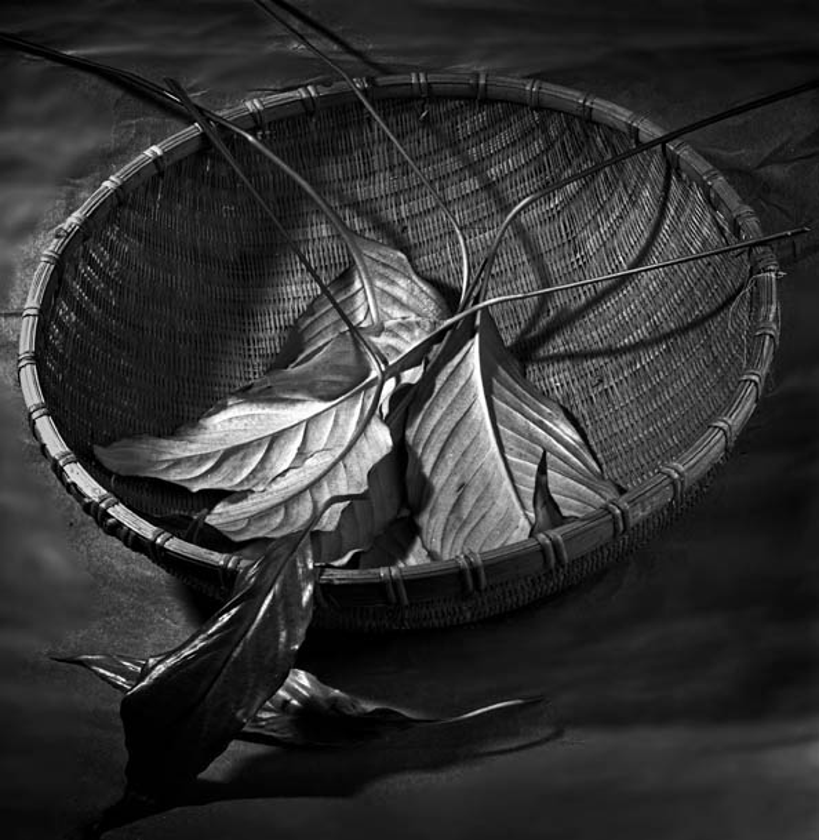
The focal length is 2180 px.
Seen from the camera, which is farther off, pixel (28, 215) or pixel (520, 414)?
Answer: pixel (28, 215)
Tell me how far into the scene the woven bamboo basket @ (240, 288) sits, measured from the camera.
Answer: about 1.33 m
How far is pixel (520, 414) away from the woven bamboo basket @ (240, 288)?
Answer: about 0.21 m
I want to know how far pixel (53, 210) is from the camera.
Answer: about 1.45 m
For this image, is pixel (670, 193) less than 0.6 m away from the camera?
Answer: no
